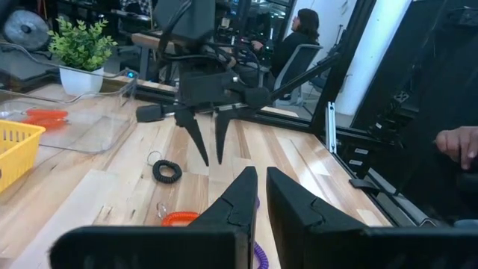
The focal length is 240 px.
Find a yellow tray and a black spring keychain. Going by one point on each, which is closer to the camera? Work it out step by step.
Yellow tray: pixel (20, 134), depth: about 31.0 cm
Black spring keychain: pixel (161, 178), depth: about 36.3 cm
Compare the depths: 31.0 < 36.3
Closer to the camera: yellow tray
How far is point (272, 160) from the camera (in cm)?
51.9
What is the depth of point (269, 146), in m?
0.575
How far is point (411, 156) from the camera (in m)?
2.238
